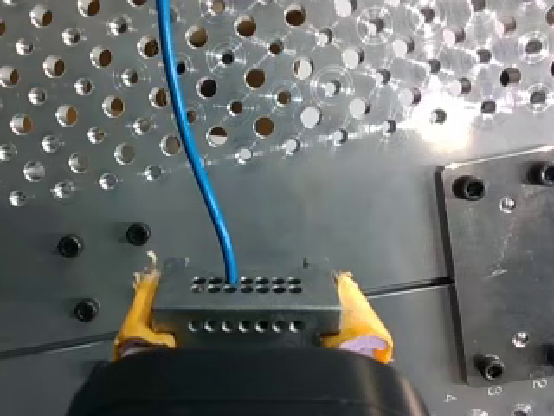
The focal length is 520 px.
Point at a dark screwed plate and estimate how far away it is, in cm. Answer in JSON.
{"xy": [515, 260], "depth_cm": 22.1}
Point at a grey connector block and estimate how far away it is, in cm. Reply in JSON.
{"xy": [244, 314], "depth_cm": 10.7}
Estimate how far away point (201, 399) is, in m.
0.076
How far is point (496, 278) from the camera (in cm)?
22.3
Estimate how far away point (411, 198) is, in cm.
22.2
